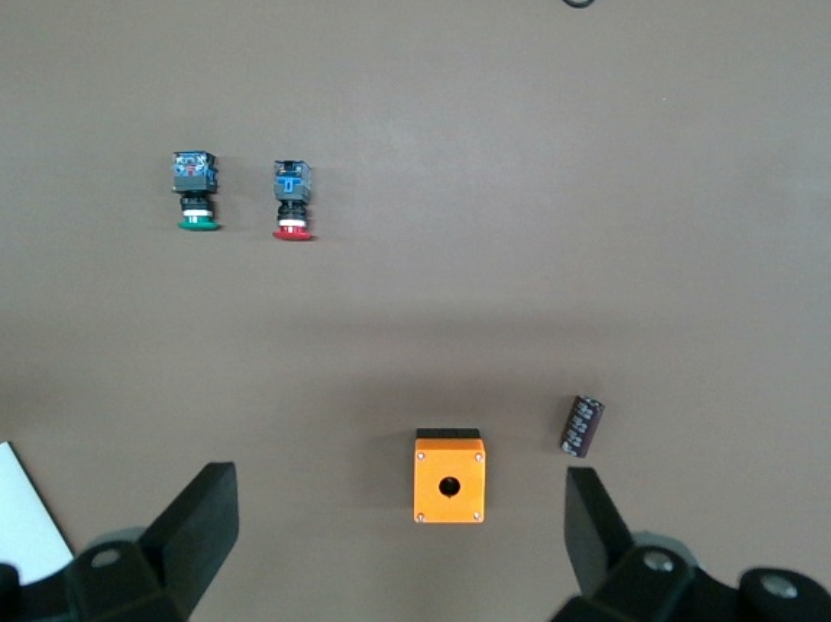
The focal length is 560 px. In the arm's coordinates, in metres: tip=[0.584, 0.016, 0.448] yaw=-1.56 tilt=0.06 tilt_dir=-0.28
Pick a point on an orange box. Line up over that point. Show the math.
Orange box: pixel (448, 454)
Spot straight below the gripper: (423, 306)
Gap right in the picture ≈ 0.024 m
Gap up in the picture ≈ -0.146 m
Picture right, in the arm's axes = (cos(yaw), sin(yaw)) = (cos(-1.56), sin(-1.56)) = (0.011, -1.000)
Picture up, in the arm's axes = (-sin(yaw), cos(yaw)) = (1.000, 0.011)
Move = gap right × picture right + gap up × picture up = 0.024 × (0.011, -1.000) + (-0.146) × (1.000, 0.011) = (-0.146, -0.026) m
Goal = tip + move = (0.584, 0.016) + (-0.146, -0.026) = (0.438, -0.010) m
Length of the move = √((-0.146)² + (-0.026)²) = 0.148 m
Lined up already (within 0.02 m)? 0.148 ≥ 0.02, so no
